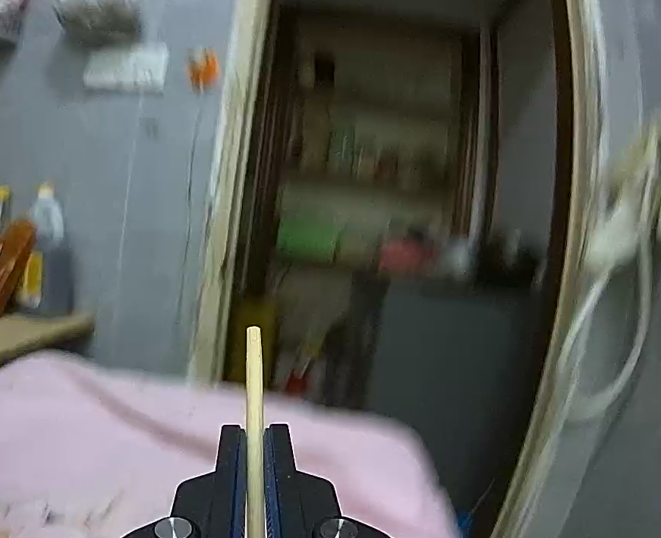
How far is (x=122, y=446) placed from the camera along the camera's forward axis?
356mm

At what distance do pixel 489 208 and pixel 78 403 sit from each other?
1.79 m

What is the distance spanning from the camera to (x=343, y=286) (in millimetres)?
2147

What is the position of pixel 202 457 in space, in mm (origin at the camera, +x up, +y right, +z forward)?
(-162, -108, 369)

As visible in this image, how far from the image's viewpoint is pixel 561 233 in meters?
0.91

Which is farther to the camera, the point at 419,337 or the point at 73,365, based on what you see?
the point at 419,337

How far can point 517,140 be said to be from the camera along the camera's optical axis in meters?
1.64

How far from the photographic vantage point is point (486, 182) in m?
1.93

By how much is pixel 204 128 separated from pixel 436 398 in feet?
2.94

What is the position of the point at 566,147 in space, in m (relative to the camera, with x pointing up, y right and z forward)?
(0.269, 0.521, 0.905)

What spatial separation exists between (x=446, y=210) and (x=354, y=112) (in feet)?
2.04

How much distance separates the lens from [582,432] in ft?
2.72

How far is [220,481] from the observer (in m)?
0.09

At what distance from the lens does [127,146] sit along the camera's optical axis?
81.2 centimetres

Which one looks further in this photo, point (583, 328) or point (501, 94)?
point (501, 94)

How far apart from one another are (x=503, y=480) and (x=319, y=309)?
129.5cm

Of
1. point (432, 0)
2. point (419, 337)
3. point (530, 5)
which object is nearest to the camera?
point (419, 337)

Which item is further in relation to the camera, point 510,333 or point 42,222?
point 510,333

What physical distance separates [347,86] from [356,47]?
22.2cm

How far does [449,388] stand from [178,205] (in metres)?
0.85

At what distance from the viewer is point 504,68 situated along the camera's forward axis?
1.78 meters

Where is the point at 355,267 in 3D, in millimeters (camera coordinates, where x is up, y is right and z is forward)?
(6, 114, 2123)

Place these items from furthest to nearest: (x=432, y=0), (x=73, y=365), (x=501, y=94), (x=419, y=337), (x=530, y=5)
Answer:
(x=432, y=0)
(x=501, y=94)
(x=530, y=5)
(x=419, y=337)
(x=73, y=365)
